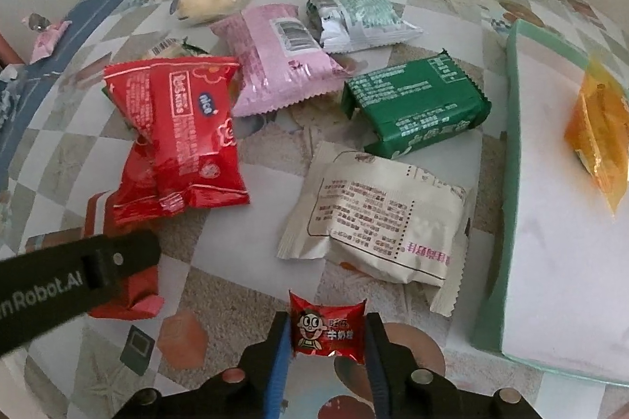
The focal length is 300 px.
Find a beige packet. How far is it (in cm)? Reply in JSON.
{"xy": [378, 217], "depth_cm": 12.4}
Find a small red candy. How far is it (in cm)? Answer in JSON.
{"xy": [322, 329], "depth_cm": 11.5}
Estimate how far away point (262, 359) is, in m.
0.085
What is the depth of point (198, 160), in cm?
12.1
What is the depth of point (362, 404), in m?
0.123
